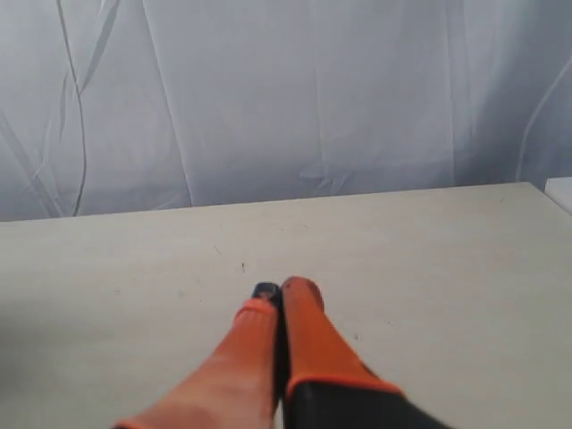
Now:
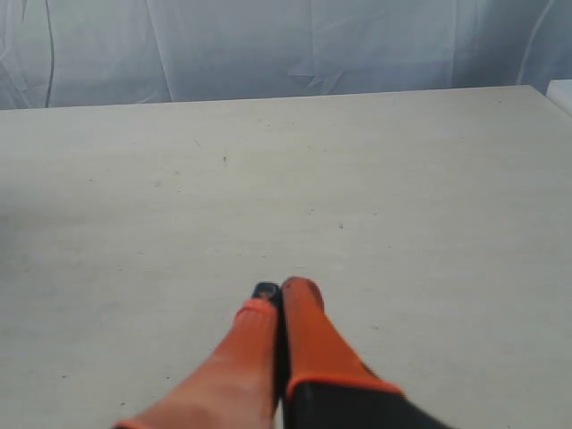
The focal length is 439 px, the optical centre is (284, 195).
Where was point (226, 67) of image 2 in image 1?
[242, 172]
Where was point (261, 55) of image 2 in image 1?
[274, 161]
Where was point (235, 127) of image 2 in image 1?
[252, 231]
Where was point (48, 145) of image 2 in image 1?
[78, 254]
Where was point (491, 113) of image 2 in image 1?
[493, 214]
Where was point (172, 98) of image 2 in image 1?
[192, 203]
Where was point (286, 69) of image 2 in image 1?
[297, 172]
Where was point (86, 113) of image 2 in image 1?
[113, 221]
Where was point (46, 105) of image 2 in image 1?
[76, 211]
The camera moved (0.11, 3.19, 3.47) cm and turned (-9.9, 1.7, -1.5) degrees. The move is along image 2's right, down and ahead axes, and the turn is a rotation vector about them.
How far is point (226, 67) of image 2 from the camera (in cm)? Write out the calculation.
In image 1: (242, 172)
Lens distortion: small
Corrected for the turn = (242, 172) rotated by (9.9, -1.7, 1.5) degrees = (229, 93)
Disparity in y = 93 − 67 = 26 px
Pixels from centre = 93 − 195 = -102 px
Depth = (focal length × move down − pixels from centre × move ahead) ÷ disparity = (439 × 3.19 − (-102) × 3.47) ÷ 26 = (1400.41 − (-353.94)) ÷ 26 = 1754.35 ÷ 26 = 67.5 cm
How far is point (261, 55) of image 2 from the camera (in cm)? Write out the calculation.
In image 1: (274, 161)
Lens distortion: small
Corrected for the turn = (274, 161) rotated by (9.9, -1.7, 1.5) degrees = (262, 82)
Disparity in y = 82 − 55 = 27 px
Pixels from centre = 82 − 195 = -113 px
Depth = (focal length × move down − pixels from centre × move ahead) ÷ disparity = (439 × 3.19 − (-113) × 3.47) ÷ 27 = (1400.41 − (-392.11)) ÷ 27 = 1792.52 ÷ 27 = 66.4 cm
